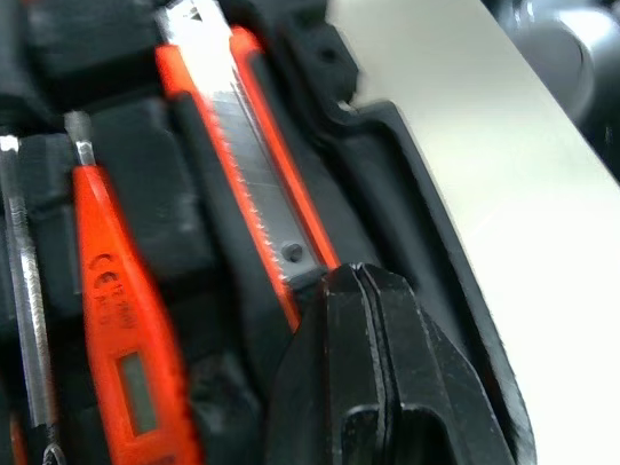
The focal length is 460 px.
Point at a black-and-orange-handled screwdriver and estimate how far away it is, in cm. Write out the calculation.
Pixel: (135, 364)
Edge pixels: (86, 329), (166, 311)
Size in pixels = sqrt((166 - 86)**2 + (329 - 311)**2) = 82 px
Actual size ~ 1.7 cm
Distance from the camera = focal length * actual size / size in pixels = 460 * 1.7 / 82 = 9.5 cm
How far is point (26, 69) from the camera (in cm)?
12.2
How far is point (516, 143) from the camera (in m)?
0.14
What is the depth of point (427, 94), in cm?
14.3
